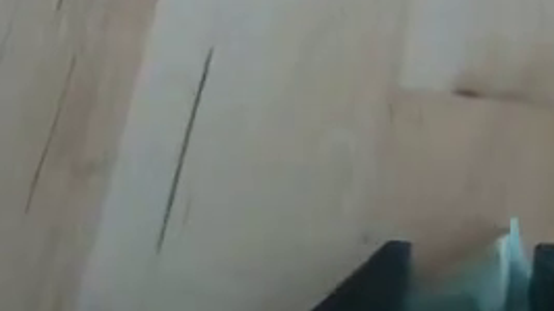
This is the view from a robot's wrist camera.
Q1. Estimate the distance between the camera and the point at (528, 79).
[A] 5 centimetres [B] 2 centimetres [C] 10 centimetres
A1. C

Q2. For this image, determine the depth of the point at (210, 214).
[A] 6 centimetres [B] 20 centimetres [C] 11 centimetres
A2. C

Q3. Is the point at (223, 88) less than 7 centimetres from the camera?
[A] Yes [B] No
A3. B

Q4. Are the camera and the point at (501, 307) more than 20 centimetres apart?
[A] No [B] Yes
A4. A

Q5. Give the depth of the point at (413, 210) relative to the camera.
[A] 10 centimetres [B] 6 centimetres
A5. A

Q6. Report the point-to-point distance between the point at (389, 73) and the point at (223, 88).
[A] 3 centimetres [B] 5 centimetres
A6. A

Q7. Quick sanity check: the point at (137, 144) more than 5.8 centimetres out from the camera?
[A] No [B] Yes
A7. B

